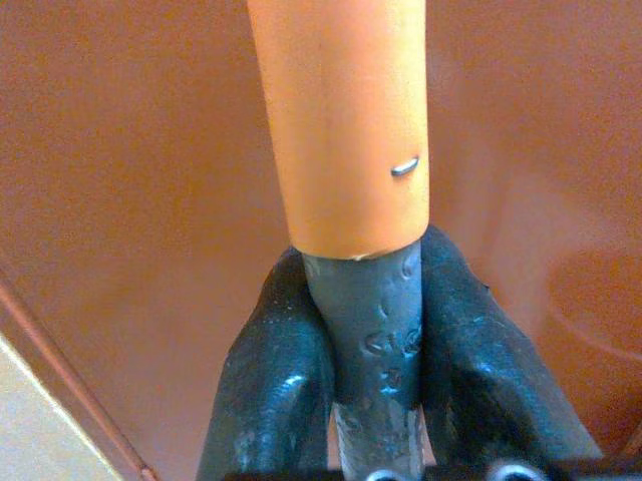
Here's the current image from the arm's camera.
1. how far away is the surface at 320,307 from the camera in this shot
No need to be exact.
67mm
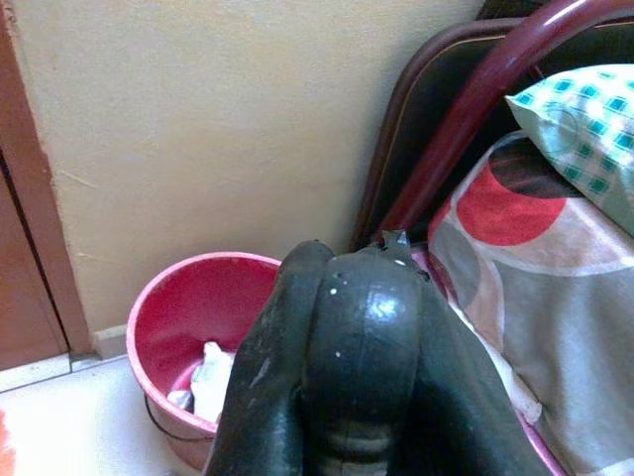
2. how far away is the surface at 155,178 from the camera in this shot
No need to be exact.
516mm
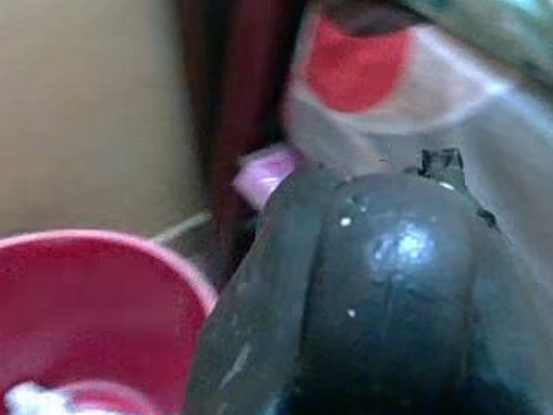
3. how far away is the surface at 464,297 from the camera in this shot
No need to be exact.
60mm
